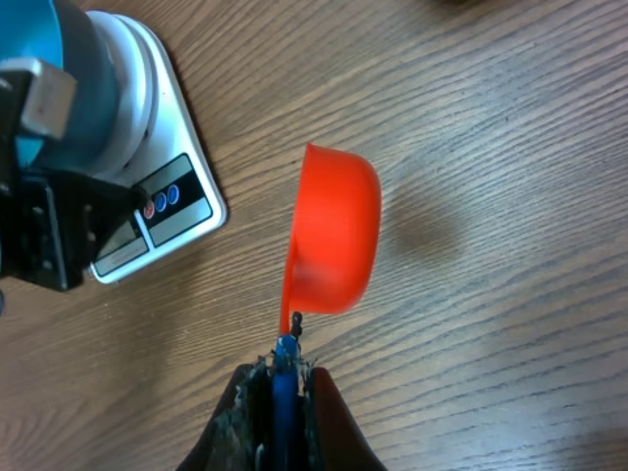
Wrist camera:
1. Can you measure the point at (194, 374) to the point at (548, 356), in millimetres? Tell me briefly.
Roughly 265 millimeters in a straight line.
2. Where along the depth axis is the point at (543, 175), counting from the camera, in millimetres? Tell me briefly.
Around 252 millimeters.
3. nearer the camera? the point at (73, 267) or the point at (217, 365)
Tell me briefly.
The point at (73, 267).
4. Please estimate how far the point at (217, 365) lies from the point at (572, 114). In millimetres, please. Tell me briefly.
Roughly 303 millimeters.
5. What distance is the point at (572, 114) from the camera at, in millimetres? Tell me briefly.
I'd estimate 246 millimeters.
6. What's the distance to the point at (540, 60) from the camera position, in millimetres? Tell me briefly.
I'd say 251 millimeters.
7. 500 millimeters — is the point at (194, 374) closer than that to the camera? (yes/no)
Yes.
